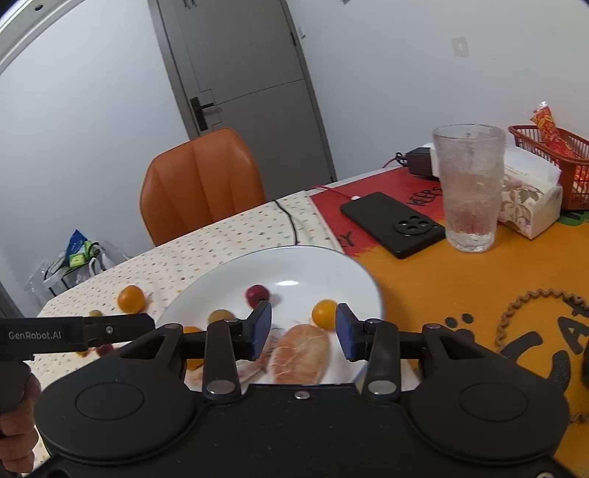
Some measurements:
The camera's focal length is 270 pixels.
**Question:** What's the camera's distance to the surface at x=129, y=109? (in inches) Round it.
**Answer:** 56 inches

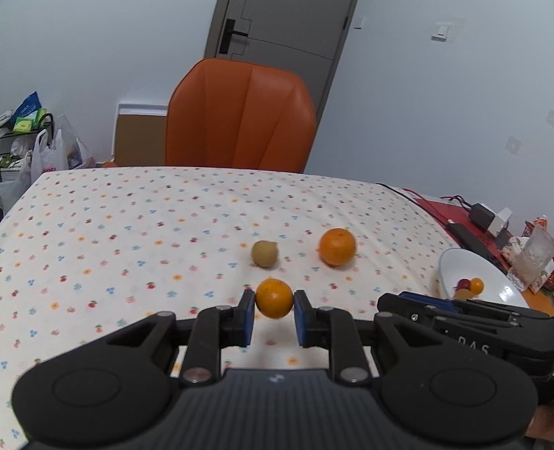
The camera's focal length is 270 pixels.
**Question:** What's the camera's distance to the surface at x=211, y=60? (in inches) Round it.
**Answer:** 30 inches

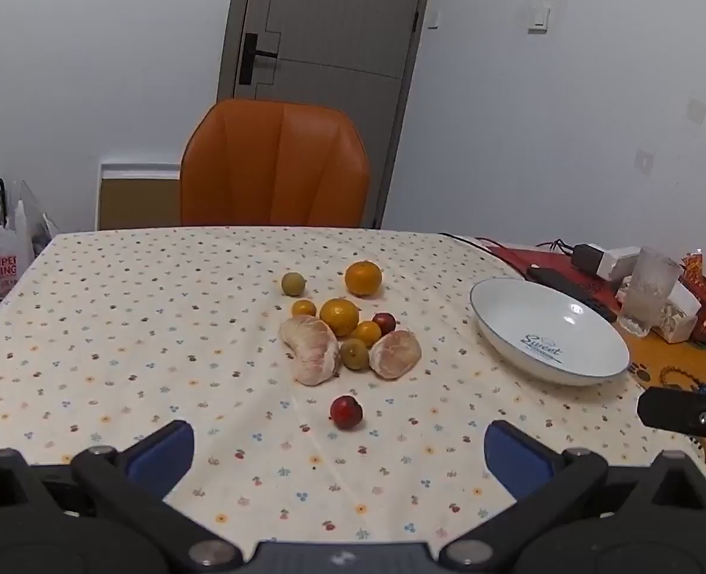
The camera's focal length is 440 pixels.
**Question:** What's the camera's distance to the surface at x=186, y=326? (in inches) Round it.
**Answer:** 16 inches

